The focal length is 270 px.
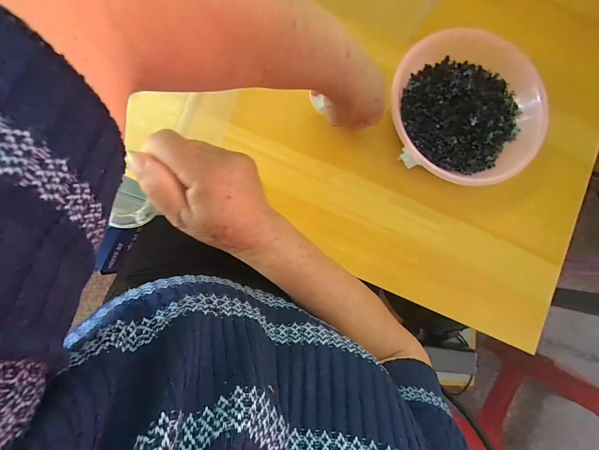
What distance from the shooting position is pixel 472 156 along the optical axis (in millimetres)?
340

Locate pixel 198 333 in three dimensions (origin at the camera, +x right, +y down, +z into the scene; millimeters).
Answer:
(-56, 59, 149)

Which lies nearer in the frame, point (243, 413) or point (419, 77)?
point (243, 413)

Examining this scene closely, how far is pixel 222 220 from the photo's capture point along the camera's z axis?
185mm

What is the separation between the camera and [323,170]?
34.7cm

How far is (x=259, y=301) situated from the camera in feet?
0.721

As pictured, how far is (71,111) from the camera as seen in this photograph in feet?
0.243

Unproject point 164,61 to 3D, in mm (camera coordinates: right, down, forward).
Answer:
(-55, -66, 111)

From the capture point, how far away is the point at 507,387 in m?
0.778

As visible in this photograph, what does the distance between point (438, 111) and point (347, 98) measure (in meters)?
0.184

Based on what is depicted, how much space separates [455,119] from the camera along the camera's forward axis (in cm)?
34.1

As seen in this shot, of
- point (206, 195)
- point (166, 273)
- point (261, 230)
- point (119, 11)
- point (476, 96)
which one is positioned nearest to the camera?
point (119, 11)

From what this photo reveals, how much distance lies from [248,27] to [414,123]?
26.6 cm

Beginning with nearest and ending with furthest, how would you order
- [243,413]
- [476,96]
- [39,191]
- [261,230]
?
[39,191] < [243,413] < [261,230] < [476,96]

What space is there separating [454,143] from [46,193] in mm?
386

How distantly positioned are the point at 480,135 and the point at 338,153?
0.587 feet

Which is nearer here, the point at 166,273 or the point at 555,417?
the point at 166,273

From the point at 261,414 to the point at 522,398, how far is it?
4.262ft

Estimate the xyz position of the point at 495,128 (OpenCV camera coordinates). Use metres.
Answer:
(0.246, -0.121, 0.343)

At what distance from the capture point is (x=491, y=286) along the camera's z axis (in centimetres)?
36.3

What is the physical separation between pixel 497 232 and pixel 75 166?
0.449 metres

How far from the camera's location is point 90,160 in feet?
0.266
